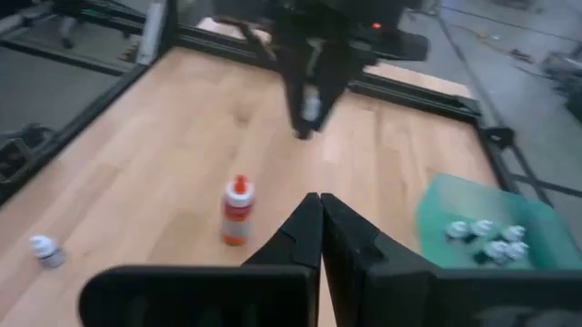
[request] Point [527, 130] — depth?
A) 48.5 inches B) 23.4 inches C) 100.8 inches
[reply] C) 100.8 inches
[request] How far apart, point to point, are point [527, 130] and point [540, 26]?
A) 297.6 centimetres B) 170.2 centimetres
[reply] A) 297.6 centimetres
